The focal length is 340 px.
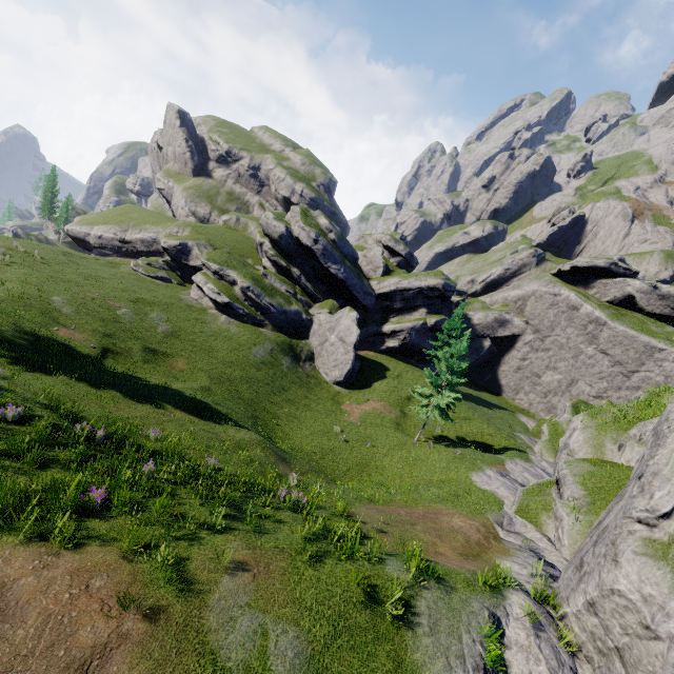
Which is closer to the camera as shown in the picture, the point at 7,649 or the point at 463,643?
the point at 7,649

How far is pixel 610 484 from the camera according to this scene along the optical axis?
17797 mm

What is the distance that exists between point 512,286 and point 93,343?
57.2 metres

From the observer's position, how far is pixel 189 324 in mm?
34062

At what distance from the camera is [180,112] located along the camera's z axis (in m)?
63.9

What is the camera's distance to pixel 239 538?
937 cm

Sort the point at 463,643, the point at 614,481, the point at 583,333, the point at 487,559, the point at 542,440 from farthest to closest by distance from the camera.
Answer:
the point at 583,333 → the point at 542,440 → the point at 614,481 → the point at 487,559 → the point at 463,643

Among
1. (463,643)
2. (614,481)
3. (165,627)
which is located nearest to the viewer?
(165,627)

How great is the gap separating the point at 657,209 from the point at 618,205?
7.55m

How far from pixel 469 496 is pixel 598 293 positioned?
142 ft

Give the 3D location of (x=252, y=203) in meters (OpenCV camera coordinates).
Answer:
(-16.43, -25.82, 65.31)

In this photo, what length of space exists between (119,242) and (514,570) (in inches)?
2155

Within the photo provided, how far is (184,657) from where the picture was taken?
20.9 ft

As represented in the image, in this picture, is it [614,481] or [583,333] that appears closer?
[614,481]

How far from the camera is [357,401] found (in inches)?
1463

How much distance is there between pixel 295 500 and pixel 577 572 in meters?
9.99

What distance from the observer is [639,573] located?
835 cm

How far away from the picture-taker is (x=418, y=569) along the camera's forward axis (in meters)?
10.2

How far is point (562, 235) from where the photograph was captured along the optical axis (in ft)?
223

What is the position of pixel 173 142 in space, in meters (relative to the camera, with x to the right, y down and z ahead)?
(-31.80, -37.73, 65.44)

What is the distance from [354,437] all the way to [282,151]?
2497 inches

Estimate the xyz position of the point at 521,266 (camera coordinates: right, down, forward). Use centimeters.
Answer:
(3405, -1290, 6209)

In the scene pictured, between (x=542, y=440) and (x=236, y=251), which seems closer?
(x=542, y=440)
